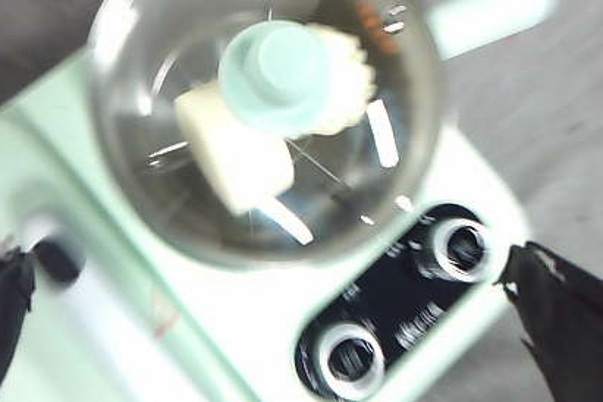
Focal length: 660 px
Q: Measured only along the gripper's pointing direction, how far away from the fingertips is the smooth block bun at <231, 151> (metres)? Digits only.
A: 0.160
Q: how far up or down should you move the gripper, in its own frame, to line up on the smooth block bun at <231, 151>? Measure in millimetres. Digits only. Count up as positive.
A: -49
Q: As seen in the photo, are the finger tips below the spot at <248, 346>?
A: no
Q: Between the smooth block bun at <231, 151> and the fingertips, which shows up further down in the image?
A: the fingertips
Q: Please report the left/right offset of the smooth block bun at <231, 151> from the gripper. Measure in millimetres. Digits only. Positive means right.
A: -20
